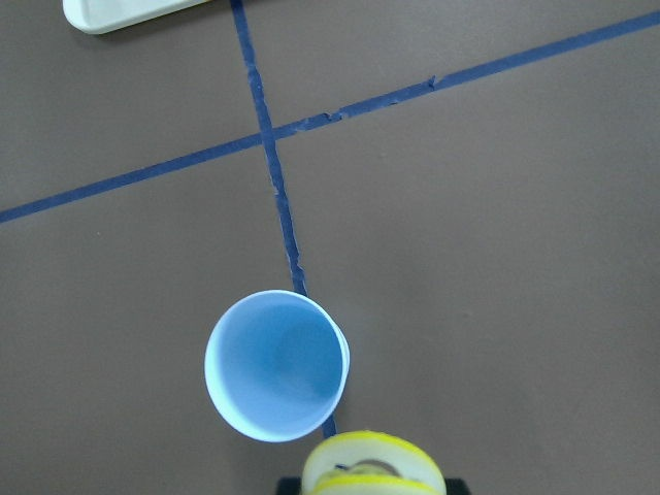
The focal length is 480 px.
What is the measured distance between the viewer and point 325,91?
0.364 meters

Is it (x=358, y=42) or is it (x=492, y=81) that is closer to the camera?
(x=492, y=81)

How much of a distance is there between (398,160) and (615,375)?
197 millimetres

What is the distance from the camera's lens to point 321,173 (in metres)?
0.353

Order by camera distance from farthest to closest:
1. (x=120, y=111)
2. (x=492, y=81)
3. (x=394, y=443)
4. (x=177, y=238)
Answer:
(x=120, y=111) → (x=177, y=238) → (x=492, y=81) → (x=394, y=443)

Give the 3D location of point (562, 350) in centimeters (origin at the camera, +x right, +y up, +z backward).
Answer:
(14.6, -6.6, -30.2)

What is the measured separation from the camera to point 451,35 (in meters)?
0.353

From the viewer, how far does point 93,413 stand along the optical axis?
0.352 metres

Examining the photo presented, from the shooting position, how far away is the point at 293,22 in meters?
0.380

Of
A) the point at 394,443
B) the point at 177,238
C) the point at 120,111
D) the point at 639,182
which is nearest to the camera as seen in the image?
the point at 394,443

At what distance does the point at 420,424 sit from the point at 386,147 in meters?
0.192

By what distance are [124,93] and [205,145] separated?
3.60 inches

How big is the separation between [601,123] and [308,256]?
0.220 meters

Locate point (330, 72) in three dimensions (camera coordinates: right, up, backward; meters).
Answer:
(-0.001, 0.133, -0.366)

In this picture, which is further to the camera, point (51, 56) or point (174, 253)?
point (51, 56)

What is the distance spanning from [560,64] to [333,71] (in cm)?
16.3

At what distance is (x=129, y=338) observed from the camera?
0.358m

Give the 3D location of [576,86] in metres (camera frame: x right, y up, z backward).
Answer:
(0.170, 0.111, -0.330)

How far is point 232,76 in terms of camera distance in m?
0.381

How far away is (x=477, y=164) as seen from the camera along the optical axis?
0.333m

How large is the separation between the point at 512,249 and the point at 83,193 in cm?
33.3

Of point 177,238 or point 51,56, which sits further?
point 51,56

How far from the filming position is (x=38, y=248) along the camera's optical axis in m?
0.386
